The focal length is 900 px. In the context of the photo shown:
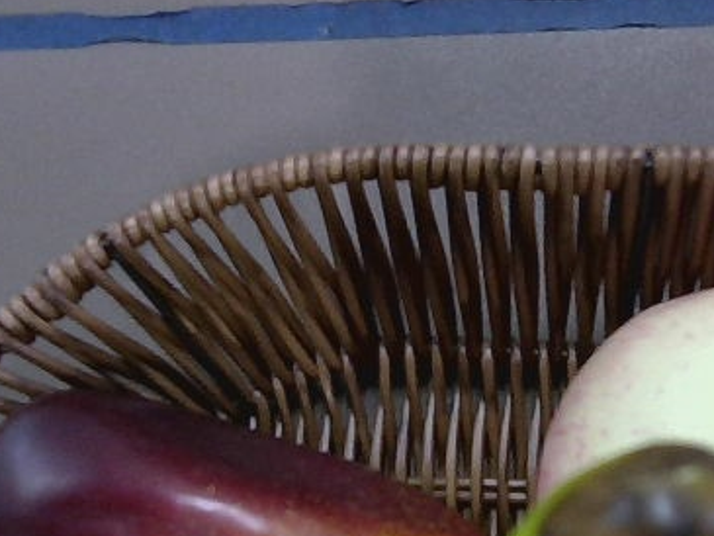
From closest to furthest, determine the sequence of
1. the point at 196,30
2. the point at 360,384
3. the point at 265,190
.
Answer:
the point at 265,190 → the point at 360,384 → the point at 196,30

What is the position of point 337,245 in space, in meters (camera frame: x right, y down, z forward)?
(-0.004, -0.005, 0.189)

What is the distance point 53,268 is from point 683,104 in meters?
0.145

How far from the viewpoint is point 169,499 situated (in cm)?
15.9

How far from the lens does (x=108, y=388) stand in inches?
7.81

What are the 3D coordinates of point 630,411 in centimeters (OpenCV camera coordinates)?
(4.1, 2.2, 13.4)

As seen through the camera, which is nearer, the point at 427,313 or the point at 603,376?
the point at 603,376

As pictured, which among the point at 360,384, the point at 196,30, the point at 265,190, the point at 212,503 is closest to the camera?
the point at 212,503

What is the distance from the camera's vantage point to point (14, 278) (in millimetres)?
242

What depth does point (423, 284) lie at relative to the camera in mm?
193

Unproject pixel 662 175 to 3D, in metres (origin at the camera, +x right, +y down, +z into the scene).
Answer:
(0.056, -0.017, 0.165)

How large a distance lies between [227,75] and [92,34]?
4.0cm

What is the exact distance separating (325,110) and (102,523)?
11.7 centimetres

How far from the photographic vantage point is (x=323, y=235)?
0.639ft

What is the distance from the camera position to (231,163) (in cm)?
23.5

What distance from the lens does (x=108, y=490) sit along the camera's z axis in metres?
0.162

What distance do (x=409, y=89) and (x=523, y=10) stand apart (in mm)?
34

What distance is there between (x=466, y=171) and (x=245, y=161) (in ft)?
0.257

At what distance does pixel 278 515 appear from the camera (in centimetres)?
15.6

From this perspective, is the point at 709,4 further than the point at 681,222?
Yes

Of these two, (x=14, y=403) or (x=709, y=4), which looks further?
(x=709, y=4)

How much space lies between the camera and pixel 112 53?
249mm
